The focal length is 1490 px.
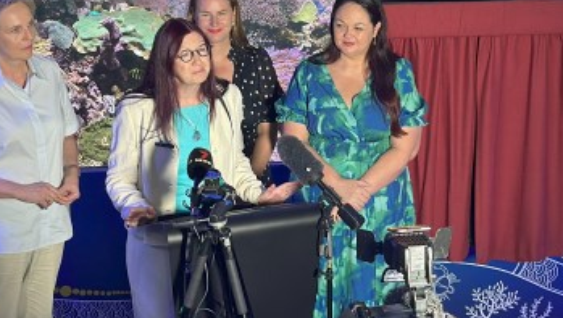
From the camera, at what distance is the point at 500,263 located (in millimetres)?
6559

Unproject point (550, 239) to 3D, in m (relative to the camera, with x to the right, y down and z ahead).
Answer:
(1.17, 0.35, 6.39)

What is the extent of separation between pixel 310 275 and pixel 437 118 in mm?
1716

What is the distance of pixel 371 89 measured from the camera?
5220 mm

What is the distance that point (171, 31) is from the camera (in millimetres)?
4855

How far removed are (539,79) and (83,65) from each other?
6.27 ft

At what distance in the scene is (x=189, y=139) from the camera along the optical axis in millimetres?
4949

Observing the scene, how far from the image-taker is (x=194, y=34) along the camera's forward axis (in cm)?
486

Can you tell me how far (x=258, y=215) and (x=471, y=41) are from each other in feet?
6.37

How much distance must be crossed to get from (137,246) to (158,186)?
24 centimetres

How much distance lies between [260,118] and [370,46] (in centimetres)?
51

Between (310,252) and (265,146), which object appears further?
(265,146)

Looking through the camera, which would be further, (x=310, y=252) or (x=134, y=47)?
(x=134, y=47)

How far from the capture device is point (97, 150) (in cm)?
637

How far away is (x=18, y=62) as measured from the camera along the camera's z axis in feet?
16.8

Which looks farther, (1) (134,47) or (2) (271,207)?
(1) (134,47)

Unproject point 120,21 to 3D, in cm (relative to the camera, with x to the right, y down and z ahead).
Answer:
(-67, -57, 621)

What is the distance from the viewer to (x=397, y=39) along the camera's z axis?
5.97 metres

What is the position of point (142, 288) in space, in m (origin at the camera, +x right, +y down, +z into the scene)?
(-0.45, 0.42, 4.80)

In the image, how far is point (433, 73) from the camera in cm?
610

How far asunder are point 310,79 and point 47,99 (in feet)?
3.01
